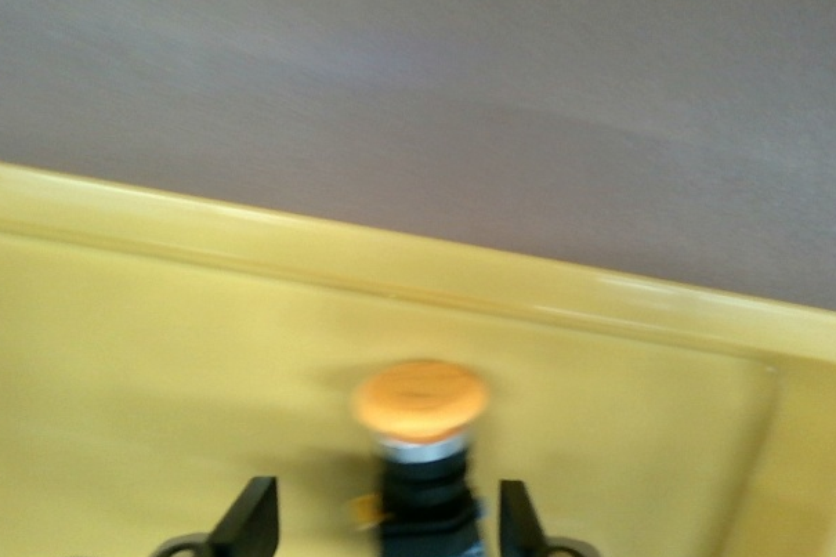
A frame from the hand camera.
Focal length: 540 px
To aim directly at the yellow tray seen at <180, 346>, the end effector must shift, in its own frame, up.
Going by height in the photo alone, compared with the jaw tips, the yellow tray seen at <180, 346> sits higher.
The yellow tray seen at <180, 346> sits 3.4 inches from the gripper's fingertips.
